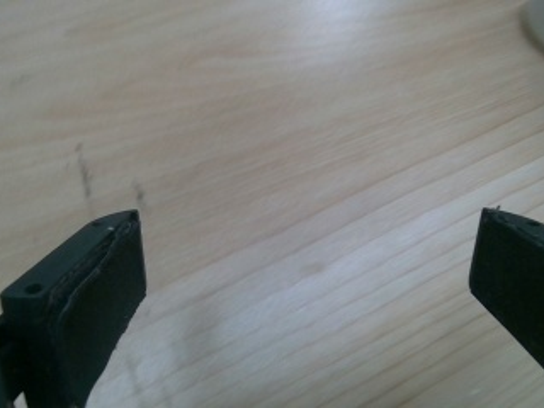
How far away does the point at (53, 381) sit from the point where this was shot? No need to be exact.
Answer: 6 centimetres.
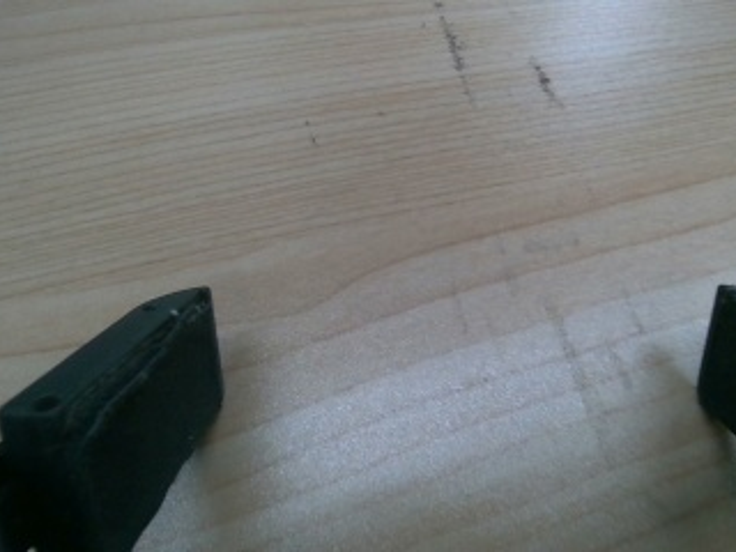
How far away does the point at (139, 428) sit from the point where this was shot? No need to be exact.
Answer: 7 centimetres.
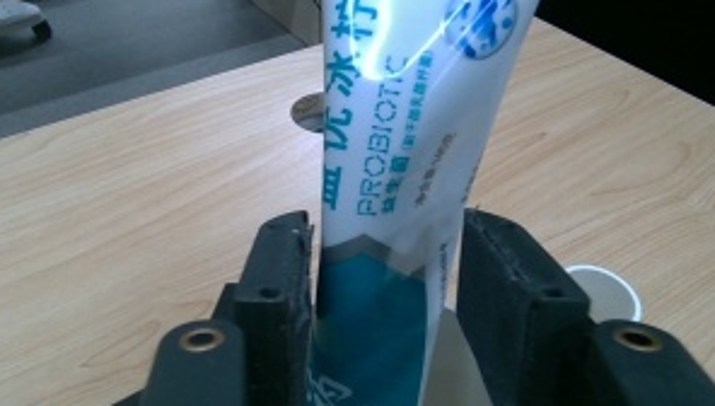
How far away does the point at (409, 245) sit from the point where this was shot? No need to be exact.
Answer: 9 centimetres.
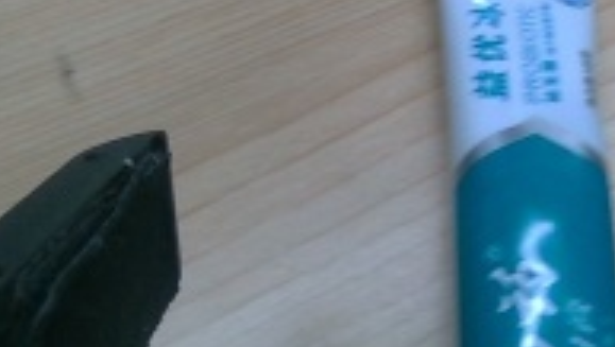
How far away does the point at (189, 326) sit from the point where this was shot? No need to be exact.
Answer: 16 centimetres.
